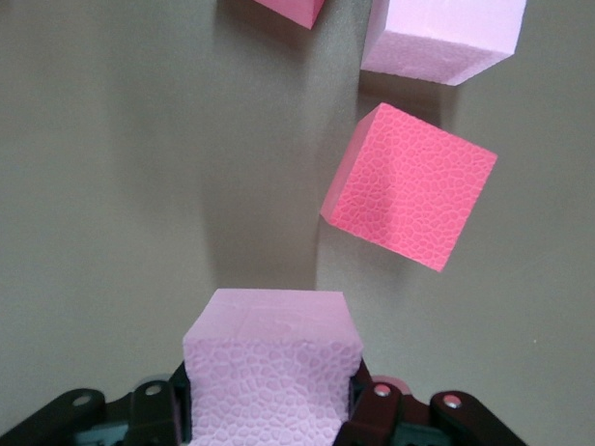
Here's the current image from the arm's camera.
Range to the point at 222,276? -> 23.9 cm
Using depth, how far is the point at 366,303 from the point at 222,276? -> 9.4 cm
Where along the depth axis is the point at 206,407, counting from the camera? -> 12.5 cm
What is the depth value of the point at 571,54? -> 22.3 cm
